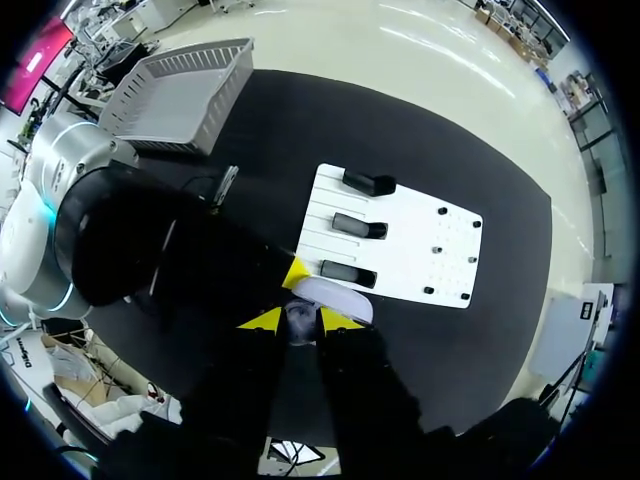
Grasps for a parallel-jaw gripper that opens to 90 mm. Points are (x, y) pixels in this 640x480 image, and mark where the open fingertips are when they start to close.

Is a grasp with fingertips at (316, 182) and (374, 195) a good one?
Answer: No

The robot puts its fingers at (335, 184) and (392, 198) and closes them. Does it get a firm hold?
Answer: Yes

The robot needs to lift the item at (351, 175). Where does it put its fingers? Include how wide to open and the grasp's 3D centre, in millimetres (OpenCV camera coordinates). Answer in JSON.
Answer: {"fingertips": [[363, 204], [365, 172]], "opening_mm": 47, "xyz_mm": [78, -62, 278]}

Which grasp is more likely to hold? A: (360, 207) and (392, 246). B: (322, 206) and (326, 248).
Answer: A

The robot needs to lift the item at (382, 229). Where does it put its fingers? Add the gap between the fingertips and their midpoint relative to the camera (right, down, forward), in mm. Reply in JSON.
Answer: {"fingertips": [[352, 244], [359, 213]], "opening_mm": 42, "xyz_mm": [62, -6, 272]}

